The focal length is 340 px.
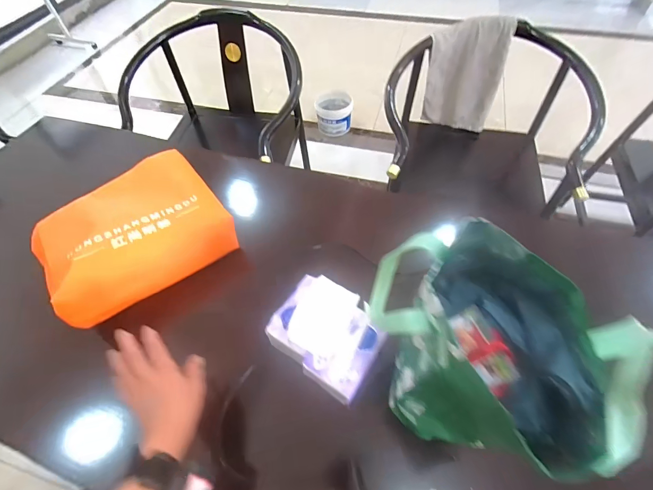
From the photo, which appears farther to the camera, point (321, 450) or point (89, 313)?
point (321, 450)

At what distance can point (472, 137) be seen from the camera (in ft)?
4.839

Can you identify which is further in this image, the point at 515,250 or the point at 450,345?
the point at 515,250

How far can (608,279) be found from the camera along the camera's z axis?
60.71 inches

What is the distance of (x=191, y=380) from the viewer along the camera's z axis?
1.489 feet

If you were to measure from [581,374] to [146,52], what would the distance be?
149.4 cm

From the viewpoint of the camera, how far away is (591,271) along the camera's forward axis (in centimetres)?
161.2

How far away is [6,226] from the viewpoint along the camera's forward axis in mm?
1555

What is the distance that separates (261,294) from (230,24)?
1737mm

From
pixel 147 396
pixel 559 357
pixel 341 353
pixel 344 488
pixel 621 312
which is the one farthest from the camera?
pixel 621 312

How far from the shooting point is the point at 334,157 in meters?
1.934

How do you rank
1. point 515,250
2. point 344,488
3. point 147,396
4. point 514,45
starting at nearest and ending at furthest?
point 515,250 < point 147,396 < point 344,488 < point 514,45

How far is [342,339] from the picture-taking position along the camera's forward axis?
1.790ft

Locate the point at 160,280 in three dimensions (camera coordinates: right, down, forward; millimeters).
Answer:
(-305, 66, 617)

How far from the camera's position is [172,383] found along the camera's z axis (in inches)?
16.81

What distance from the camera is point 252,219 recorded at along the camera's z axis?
247.7 cm

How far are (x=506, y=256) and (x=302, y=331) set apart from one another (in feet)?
1.061

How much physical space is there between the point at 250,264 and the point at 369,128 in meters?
1.282

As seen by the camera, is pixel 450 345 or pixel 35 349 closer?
pixel 450 345

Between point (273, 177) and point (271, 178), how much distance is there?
0.018 meters

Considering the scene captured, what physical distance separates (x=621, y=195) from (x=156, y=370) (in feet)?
5.325

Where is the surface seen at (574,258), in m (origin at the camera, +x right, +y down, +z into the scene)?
(1.213, 0.064, 1.648)

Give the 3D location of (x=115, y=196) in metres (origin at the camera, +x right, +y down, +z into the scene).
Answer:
(-0.427, -0.098, 0.682)
